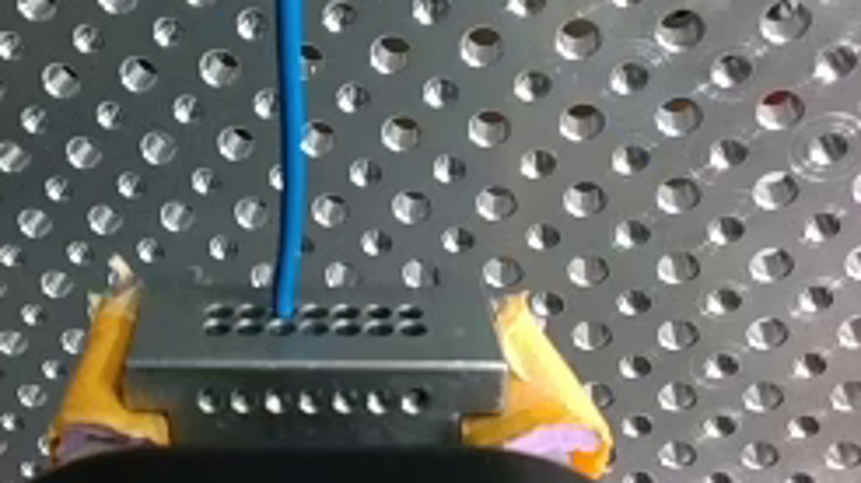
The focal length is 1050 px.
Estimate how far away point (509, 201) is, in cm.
25.0
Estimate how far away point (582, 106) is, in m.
0.235
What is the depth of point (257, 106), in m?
0.248
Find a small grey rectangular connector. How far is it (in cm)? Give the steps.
Pixel: (369, 372)
Edges: (127, 365), (505, 365)
Size in pixels = 505 − 127 = 378 px
True size ≈ 4.3 cm
Distance from the camera = focal length × true size / size in pixels = 1050 × 4.3 / 378 = 11.9 cm
